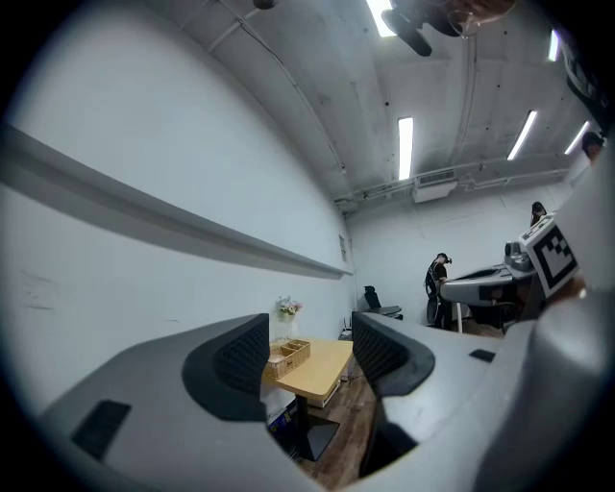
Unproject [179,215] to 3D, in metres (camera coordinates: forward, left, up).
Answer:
(0.568, 0.647, 0.142)

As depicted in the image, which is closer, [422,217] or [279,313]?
[279,313]

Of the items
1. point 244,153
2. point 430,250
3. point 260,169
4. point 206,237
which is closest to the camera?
point 206,237

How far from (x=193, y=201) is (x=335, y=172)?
95.31 inches

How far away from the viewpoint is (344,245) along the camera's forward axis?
3.112m

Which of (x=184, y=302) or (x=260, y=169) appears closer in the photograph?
(x=184, y=302)

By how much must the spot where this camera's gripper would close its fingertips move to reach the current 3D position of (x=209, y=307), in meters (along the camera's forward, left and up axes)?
(0.562, 0.566, -0.296)

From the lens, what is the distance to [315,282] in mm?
1872

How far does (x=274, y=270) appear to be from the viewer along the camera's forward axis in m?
1.241

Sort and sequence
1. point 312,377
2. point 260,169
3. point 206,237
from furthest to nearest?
point 260,169 > point 206,237 > point 312,377

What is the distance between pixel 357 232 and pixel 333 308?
7.198 ft

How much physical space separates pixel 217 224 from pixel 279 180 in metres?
0.848

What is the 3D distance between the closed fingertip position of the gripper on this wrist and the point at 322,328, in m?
1.956

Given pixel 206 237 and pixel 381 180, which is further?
pixel 381 180

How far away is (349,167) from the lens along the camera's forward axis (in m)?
2.542

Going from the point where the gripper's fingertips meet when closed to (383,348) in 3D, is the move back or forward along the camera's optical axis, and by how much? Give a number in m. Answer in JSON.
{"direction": "back", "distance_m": 0.056}

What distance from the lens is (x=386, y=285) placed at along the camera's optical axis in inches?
115.90

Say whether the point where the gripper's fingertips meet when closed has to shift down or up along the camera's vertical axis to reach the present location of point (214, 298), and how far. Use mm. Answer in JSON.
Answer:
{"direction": "down", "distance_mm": 259}

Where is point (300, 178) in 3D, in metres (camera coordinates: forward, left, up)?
(1.805, 0.123, 0.871)

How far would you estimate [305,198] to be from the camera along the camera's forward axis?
1.796 metres

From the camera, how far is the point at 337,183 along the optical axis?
2726 millimetres

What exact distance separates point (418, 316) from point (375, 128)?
3627 mm

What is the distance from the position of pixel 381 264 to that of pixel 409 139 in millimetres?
2548

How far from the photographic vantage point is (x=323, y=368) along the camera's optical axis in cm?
59.1

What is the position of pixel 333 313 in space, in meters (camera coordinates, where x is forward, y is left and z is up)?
(2.186, -0.391, -1.125)

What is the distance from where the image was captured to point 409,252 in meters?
2.926

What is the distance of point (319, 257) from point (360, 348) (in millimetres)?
1699
